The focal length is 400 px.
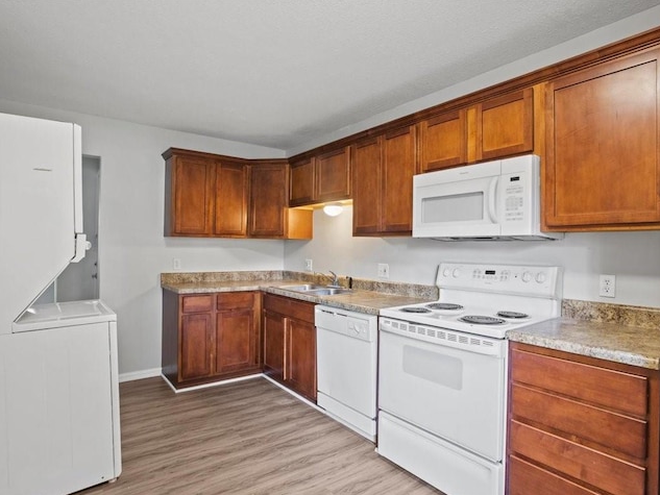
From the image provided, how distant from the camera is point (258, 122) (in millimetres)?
3738

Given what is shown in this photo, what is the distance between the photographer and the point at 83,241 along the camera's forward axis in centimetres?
217

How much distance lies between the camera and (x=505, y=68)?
8.45ft

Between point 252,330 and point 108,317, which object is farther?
point 252,330

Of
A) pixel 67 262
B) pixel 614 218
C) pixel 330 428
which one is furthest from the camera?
pixel 330 428

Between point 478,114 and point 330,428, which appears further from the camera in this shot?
point 330,428

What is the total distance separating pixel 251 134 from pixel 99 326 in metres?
2.63

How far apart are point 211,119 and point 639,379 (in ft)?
11.7

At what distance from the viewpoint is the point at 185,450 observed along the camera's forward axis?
251 cm

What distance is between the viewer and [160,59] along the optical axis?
2487mm

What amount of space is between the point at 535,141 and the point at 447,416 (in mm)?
1511

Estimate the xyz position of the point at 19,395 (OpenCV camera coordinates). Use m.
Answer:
(-1.53, 0.73, 1.95)

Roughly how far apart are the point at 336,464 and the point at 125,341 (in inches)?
97.8

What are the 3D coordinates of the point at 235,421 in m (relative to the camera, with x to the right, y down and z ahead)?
(-0.70, 1.29, 2.93)

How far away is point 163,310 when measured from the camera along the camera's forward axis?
3.96 metres

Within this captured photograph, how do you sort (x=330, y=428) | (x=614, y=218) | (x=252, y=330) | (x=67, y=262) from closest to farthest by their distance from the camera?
(x=614, y=218) → (x=67, y=262) → (x=330, y=428) → (x=252, y=330)

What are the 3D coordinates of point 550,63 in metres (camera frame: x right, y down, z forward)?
(1.31, -1.10, 2.34)

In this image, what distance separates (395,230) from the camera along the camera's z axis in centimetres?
290

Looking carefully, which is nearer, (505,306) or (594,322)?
(594,322)

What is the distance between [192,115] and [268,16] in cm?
179

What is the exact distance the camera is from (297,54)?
241cm

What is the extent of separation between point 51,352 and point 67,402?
10.8 inches

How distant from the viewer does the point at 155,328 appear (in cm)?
396
